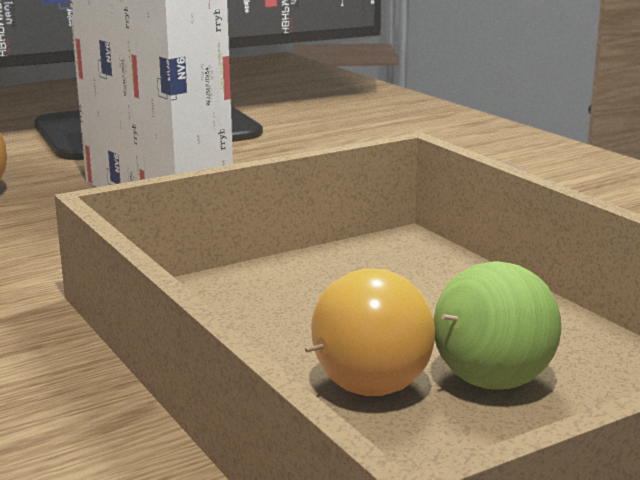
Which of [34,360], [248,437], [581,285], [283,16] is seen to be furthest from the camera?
[283,16]

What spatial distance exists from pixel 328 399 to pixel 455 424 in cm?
7.3

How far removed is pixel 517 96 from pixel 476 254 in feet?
10.781

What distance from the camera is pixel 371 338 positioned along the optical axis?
1.774 ft

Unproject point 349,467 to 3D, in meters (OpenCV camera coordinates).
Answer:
(0.011, 0.087, 0.396)

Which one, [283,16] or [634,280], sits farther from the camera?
[283,16]

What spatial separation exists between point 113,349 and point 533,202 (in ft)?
0.980

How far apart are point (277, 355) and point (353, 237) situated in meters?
0.206

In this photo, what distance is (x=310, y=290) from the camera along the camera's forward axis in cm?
71.6

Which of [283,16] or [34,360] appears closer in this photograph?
[34,360]

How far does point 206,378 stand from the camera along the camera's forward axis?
0.509m

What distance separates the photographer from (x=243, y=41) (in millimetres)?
1135

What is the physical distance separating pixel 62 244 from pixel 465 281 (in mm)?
282

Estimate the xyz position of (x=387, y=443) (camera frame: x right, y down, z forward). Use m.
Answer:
(0.035, 0.105, 0.534)

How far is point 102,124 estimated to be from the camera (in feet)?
2.965

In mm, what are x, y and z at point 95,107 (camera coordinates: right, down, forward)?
(-197, -116, 906)

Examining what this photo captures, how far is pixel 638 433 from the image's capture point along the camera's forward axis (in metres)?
0.427

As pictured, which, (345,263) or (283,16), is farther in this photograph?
(283,16)

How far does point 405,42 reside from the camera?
7.256ft

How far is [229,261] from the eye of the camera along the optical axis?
76.0 centimetres

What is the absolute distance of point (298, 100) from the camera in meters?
1.255

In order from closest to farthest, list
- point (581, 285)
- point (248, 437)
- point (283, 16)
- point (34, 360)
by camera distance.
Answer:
point (248, 437) < point (34, 360) < point (581, 285) < point (283, 16)

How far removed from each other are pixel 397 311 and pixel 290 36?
67.0cm
